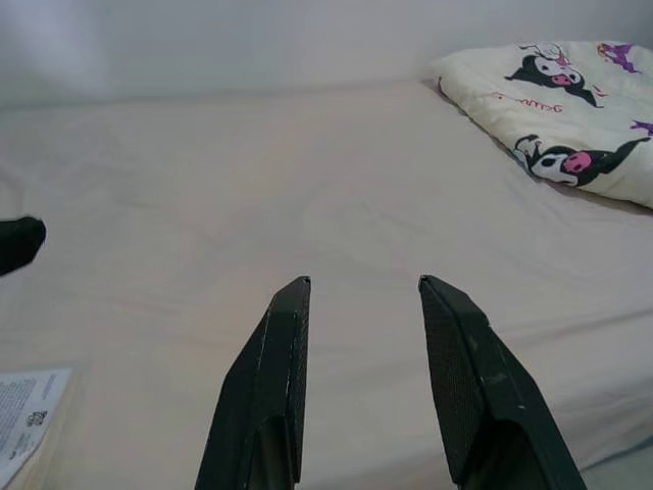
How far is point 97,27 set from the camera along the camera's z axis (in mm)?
830

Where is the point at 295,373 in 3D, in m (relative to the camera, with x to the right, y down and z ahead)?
(-0.005, 0.024, 0.074)

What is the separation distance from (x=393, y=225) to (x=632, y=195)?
399 millimetres

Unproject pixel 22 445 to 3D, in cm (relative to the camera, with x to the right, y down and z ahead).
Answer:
(-28.5, 19.4, 38.9)

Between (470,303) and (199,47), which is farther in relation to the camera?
(199,47)

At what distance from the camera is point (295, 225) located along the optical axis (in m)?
0.64

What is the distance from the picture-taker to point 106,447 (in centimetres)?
39.9

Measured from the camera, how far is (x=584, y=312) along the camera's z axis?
533 mm

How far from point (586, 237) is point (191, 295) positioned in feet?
1.93

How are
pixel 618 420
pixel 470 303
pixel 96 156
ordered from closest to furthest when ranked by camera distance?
pixel 470 303 < pixel 618 420 < pixel 96 156

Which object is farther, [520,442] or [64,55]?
[64,55]

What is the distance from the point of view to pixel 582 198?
70.9 cm

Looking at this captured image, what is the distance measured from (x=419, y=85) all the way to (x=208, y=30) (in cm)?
51.1

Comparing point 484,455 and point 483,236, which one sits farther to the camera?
point 483,236

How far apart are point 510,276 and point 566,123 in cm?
41.0

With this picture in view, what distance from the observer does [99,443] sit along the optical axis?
1.316ft

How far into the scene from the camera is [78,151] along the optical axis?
0.80 meters

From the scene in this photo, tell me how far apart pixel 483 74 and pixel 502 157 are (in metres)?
0.25

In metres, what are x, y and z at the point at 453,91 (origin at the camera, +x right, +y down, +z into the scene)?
(0.291, -0.338, 0.944)

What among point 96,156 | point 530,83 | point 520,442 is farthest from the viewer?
point 530,83

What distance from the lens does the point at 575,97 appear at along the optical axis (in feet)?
2.94

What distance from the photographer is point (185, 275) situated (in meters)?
0.55
